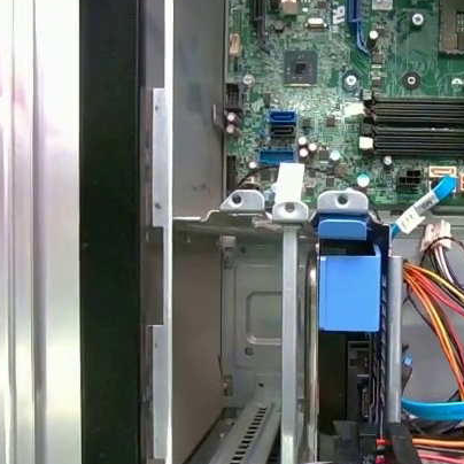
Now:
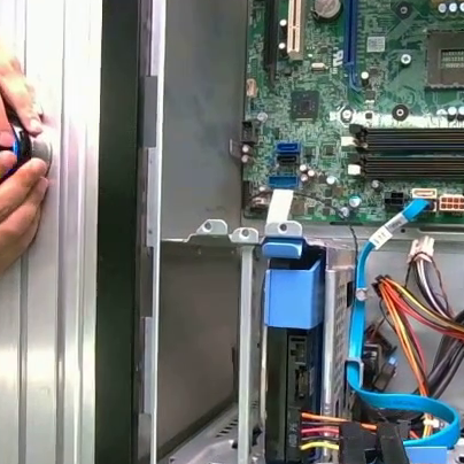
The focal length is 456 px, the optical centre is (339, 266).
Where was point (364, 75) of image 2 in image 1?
[373, 34]
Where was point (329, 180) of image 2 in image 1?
[332, 156]
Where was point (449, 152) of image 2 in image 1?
out of view
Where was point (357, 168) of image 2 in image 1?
[370, 141]
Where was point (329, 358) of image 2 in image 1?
[397, 366]
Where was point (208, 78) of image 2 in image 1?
[192, 24]
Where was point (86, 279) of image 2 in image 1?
[19, 280]
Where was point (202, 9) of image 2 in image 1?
out of view
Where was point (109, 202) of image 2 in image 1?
[98, 164]
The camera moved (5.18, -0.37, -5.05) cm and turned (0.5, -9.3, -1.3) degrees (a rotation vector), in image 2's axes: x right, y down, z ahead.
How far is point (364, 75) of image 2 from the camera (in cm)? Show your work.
Same point in image 1: (373, 34)
Lens distortion: small
Without the rotation = (373, 34) rotated by (-0.5, 9.3, 1.3) degrees = (454, 35)
Shift in x = 454 − 364 = 90 px
Pixels from centre = 454 − 339 = 115 px
Depth = (focal length × move right − pixels from centre × move ahead) / shift = (456 × 5.18 − 115 × (-5.05)) / 90 = (2362.08 − (-580.75)) / 90 = 2942.83 / 90 = 32.7 cm
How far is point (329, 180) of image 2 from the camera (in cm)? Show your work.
Same point in image 1: (332, 156)
Lens distortion: small
Without the rotation = (332, 156) rotated by (-0.5, 9.3, 1.3) degrees = (409, 160)
Shift in x = 409 − 329 = 80 px
Pixels from centre = 409 − 339 = 70 px
Depth = (focal length × move right − pixels from centre × move ahead) / shift = (456 × 5.18 − 70 × (-5.05)) / 80 = (2362.08 − (-353.5)) / 80 = 2715.58 / 80 = 33.9 cm
